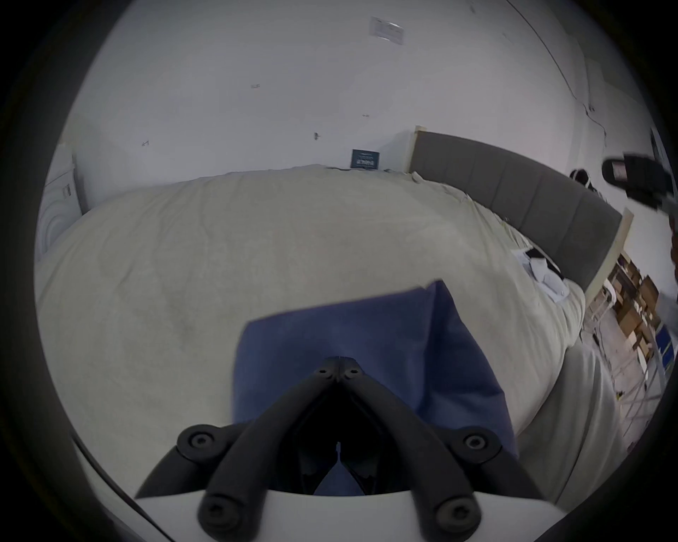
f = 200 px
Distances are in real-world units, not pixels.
Any idea how far the spot at pixel (186, 356) is from the spot at pixel (403, 155)? Answer: around 141.0 cm
Any idea how far the spot at pixel (271, 193) is from the spot at pixel (186, 383)? Answer: around 52.6 cm
Any idea how far the spot at pixel (342, 276) is from the spot at pixel (492, 359)? Answer: around 24.1 cm
camera to the spot at pixel (342, 276) distance pls Answer: around 28.9 cm
